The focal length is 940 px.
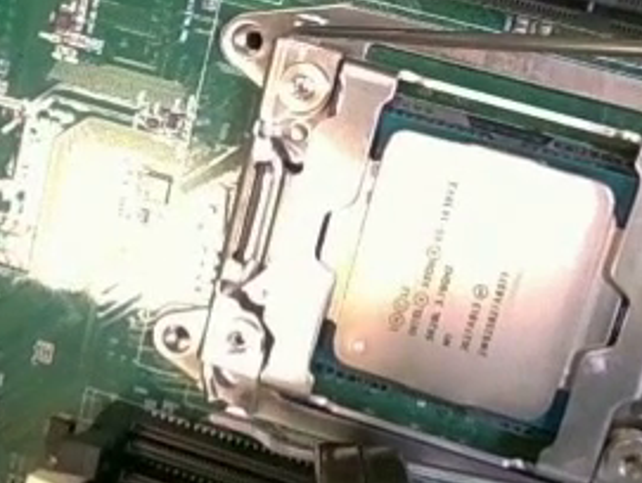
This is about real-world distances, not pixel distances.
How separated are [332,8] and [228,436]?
0.080 m

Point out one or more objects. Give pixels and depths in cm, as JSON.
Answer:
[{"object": "cpu", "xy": [486, 278], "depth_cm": 15.4}, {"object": "green motherboard", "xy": [5, 235], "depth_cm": 17.5}]

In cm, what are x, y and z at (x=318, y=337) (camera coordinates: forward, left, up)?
(16.2, 0.1, -1.6)

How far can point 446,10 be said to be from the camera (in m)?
0.153

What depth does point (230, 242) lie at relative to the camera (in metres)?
0.163

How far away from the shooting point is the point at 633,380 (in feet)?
0.507

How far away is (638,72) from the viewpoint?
0.150m

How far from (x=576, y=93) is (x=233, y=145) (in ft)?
0.193

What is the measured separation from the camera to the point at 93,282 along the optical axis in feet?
0.571

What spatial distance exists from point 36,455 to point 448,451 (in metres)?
0.080

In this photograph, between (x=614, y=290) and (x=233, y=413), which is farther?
(x=233, y=413)

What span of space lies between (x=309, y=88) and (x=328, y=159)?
0.49 inches

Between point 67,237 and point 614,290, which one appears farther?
point 67,237

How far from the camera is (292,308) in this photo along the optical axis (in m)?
0.161

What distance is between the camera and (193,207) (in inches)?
6.62

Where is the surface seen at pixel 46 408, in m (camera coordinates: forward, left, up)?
(0.181, 0.053, -0.032)

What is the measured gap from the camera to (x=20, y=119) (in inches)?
6.71
